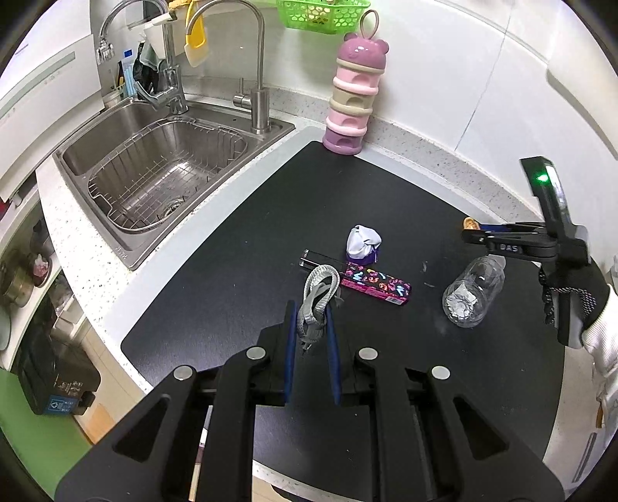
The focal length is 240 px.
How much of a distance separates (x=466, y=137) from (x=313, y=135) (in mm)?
298

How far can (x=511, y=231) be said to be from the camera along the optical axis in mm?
227

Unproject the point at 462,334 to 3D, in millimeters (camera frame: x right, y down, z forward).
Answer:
(193, 106, 237)

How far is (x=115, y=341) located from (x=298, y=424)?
0.22 meters

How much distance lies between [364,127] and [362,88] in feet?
0.26

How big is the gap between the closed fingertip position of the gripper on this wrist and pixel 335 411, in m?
0.13

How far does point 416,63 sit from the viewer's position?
0.28m

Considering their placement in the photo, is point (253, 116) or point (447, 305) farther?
point (253, 116)

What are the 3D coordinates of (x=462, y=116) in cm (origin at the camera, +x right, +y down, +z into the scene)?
(27.1, -23.5, 30.5)

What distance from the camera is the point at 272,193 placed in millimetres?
329

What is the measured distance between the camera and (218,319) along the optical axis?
0.23 m

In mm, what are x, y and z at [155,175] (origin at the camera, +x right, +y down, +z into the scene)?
(-400, -196, 505)

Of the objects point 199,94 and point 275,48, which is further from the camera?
point 199,94

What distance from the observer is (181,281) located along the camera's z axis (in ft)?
0.80

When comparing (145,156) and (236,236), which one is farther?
(145,156)

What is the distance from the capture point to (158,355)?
0.635ft

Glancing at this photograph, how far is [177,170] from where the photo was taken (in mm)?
538

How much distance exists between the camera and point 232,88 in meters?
0.48

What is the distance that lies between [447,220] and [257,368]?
14.81 inches

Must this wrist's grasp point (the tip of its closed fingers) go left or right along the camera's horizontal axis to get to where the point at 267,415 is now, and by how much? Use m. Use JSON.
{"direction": "left", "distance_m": 0.038}

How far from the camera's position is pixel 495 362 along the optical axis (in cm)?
21.5

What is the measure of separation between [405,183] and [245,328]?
34.1cm

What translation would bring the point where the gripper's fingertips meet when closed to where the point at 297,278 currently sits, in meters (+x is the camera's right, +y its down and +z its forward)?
(-0.012, -0.003, 0.130)

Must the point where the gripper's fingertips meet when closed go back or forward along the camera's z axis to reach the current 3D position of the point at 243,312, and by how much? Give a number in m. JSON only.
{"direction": "forward", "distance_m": 0.103}

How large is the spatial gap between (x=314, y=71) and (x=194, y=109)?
0.33 m

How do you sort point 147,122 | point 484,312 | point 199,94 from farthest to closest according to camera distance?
point 147,122
point 199,94
point 484,312

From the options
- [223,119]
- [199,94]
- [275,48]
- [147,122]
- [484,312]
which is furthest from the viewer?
[147,122]
